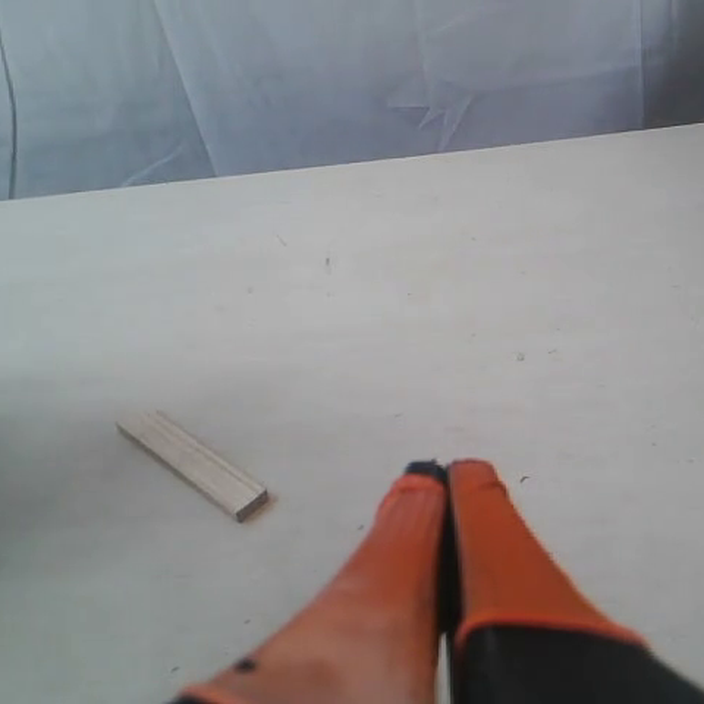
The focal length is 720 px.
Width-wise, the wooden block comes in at 2 centimetres.
